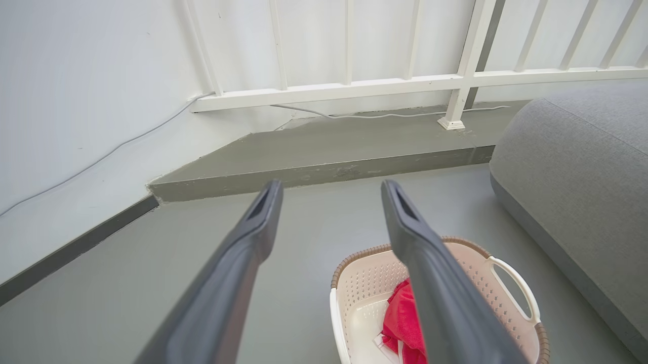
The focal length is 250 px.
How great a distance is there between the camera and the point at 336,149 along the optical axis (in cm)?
80.6

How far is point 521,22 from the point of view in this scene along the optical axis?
0.87m

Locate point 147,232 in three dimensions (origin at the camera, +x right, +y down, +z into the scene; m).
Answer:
(-0.482, 0.165, 0.658)

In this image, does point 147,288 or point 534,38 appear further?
point 534,38

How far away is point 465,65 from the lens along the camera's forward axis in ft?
2.50

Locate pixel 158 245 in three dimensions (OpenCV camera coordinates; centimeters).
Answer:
(-42.7, 19.2, 62.3)

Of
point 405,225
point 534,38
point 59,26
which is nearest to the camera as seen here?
point 405,225

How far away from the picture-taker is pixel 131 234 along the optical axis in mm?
655

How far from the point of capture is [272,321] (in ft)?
1.56

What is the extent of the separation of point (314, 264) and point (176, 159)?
0.52 metres

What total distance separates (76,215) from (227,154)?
16.11 inches

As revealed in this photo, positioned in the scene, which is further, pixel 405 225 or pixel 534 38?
pixel 534 38

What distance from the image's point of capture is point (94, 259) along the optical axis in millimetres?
596

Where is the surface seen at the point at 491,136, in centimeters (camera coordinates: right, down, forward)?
(58.3, -12.5, 83.8)

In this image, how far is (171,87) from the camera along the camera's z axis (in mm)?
647

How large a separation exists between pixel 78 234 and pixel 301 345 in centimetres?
62.7

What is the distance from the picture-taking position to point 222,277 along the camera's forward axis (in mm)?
65

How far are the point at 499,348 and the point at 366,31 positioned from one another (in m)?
1.00

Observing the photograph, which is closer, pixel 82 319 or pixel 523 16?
pixel 82 319

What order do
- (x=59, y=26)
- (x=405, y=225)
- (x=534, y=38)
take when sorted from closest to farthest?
(x=405, y=225)
(x=59, y=26)
(x=534, y=38)

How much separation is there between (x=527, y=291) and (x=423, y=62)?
89.7 cm

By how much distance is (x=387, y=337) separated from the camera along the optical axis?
432 millimetres

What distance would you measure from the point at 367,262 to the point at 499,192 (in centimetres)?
43.3
